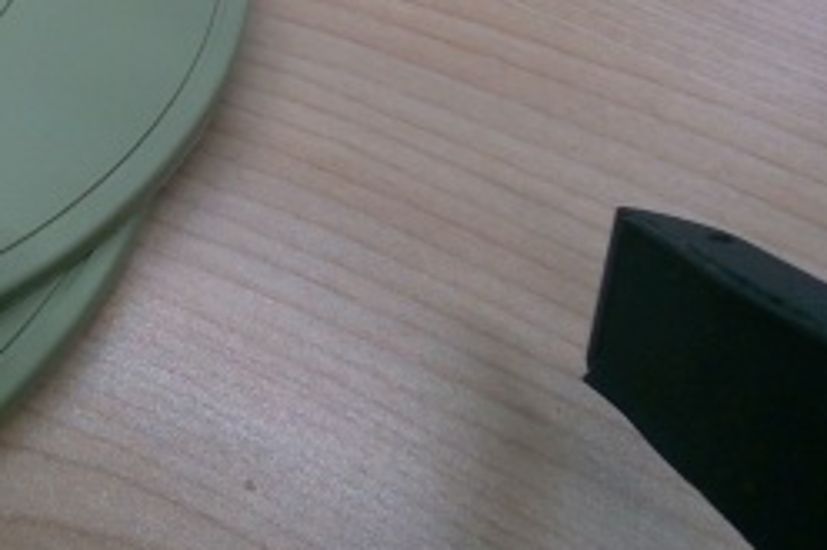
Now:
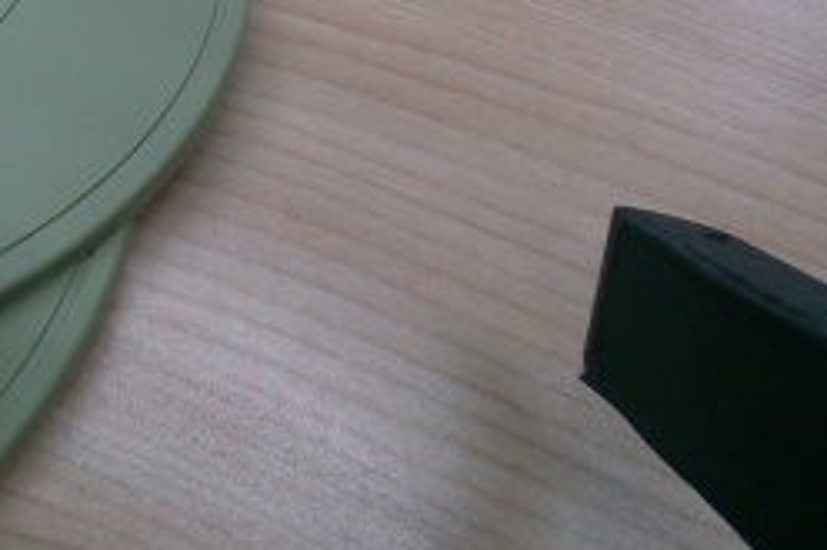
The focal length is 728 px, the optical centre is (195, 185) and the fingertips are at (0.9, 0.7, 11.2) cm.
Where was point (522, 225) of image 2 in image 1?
[541, 184]
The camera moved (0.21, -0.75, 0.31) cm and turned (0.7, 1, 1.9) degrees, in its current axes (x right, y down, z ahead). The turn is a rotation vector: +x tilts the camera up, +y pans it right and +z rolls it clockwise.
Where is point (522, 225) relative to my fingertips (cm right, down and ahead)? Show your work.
Same point in image 1: (541, 184)
Lens distortion: small
Without the rotation = (541, 184) rotated by (-0.7, -1, -1.9) degrees = (525, 182)
Shift in y = 182 - 225 = -43 px
Pixels from centre = 182 - 185 = -3 px
Depth = (focal length · move down - pixels from centre · move ahead) / shift = (728 · (-0.75) - (-3) · 0.31) / (-43) = (-546 - (-0.93)) / (-43) = -545.07 / (-43) = 12.7 cm
Right of the camera = (x - centre x) · depth / focal length = (522 - 195) · 12.7 / 728 = 5.7 cm
Down from the camera = (y - centre y) · depth / focal length = (225 - 185) · 12.7 / 728 = 0.7 cm
From the fingertips = (right, down, depth) - fingertips = (5.7, 0.7, 12.7) - (0.9, 0.7, 11.2) = (4.8, 0.0, 1.5) cm
Between the fingers? maybe
